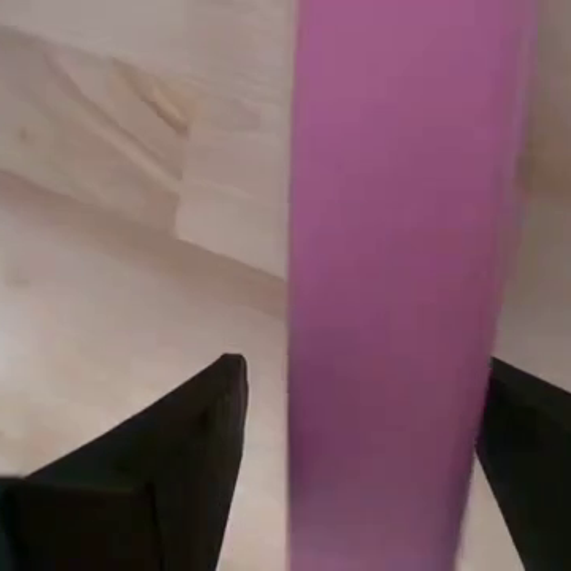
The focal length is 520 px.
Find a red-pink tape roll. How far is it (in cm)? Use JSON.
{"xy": [410, 64], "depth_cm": 7.0}
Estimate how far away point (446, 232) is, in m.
0.074
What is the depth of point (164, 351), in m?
0.183
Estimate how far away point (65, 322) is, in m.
0.195
